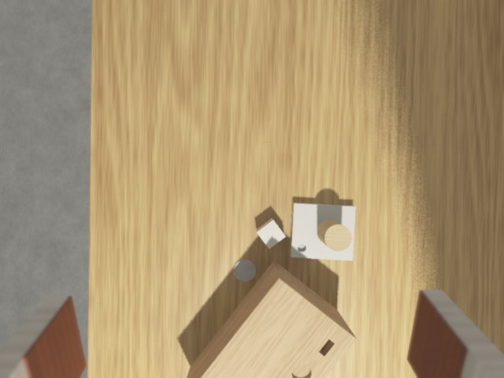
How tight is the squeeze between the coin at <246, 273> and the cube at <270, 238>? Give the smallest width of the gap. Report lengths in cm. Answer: 2.5 centimetres
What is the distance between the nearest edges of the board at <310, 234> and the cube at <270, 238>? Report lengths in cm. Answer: 0.8 centimetres
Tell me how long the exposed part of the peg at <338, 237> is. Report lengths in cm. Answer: 4.0 centimetres
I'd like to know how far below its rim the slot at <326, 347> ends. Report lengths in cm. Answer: 1.0 centimetres
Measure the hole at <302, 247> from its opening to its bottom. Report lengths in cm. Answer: 0.6 centimetres
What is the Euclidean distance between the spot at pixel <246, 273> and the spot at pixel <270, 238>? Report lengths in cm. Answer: 5.3 centimetres
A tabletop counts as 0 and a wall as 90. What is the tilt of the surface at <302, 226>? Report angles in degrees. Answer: 0°
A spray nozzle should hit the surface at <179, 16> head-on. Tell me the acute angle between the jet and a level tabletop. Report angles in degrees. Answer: 90°
